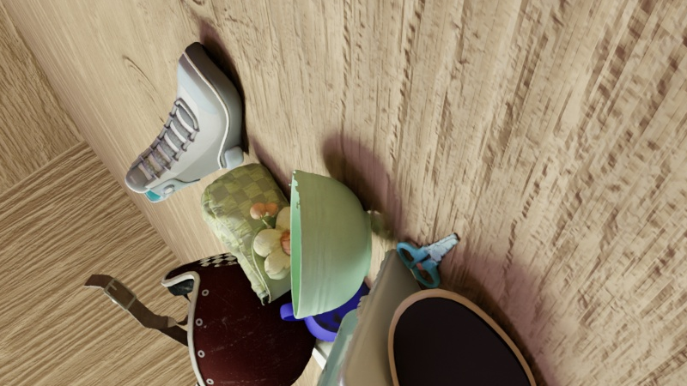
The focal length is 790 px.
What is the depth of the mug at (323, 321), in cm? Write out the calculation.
Opposite edges: (280, 315), (369, 290)
Physical span across the line of sight ≈ 11.9 cm
Span in pixels = √((369 - 280)² + (315 - 290)²) = 92 px
Depth = focal length × physical span / span in pixels = 790 × 11.9 / 92 = 102.2 cm
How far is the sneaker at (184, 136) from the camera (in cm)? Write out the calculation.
Opposite edges: (202, 45), (133, 192)
Physical span across the line of sight ≈ 20.2 cm
Span in pixels = √((202 - 133)² + (192 - 45)²) = 162 px
Depth = focal length × physical span / span in pixels = 790 × 20.2 / 162 = 98.5 cm
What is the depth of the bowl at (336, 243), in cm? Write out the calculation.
Opposite edges: (314, 173), (314, 316)
Physical span across the line of sight ≈ 14.4 cm
Span in pixels = 316 - 173 = 143 px
Depth = focal length × physical span / span in pixels = 790 × 14.4 / 143 = 79.6 cm
